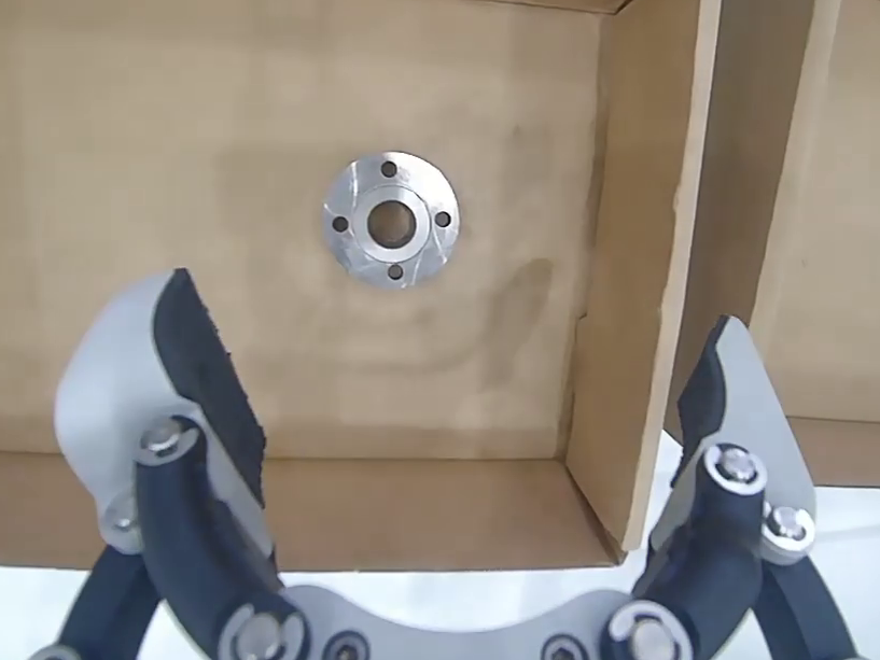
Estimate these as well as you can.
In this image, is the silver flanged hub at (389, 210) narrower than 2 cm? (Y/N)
N
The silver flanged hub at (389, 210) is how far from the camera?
About 20.8 cm
